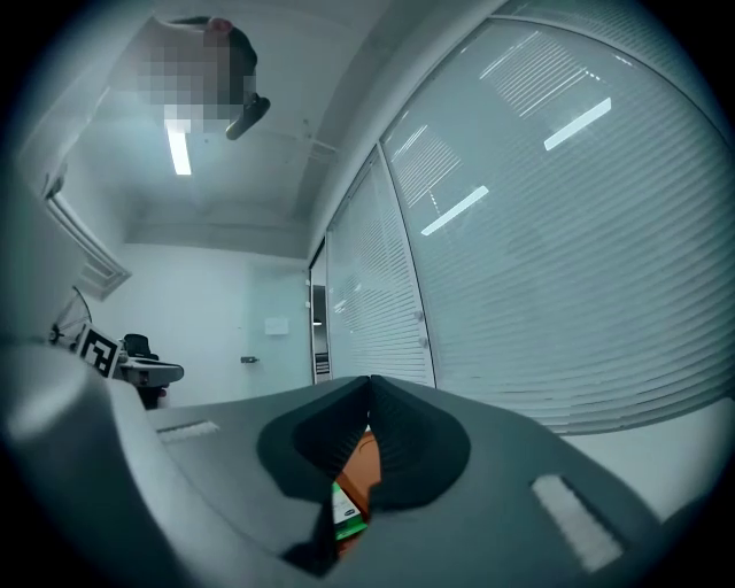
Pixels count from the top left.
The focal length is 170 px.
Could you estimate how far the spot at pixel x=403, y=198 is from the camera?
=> 73.7 centimetres
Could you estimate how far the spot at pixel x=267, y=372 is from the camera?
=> 189.6 centimetres
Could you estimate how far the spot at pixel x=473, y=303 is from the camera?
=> 45.3 centimetres
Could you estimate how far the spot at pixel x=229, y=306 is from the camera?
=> 186.6 centimetres
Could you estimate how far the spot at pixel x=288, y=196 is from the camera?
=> 228.2 centimetres
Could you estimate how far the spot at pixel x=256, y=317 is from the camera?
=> 201.0 centimetres
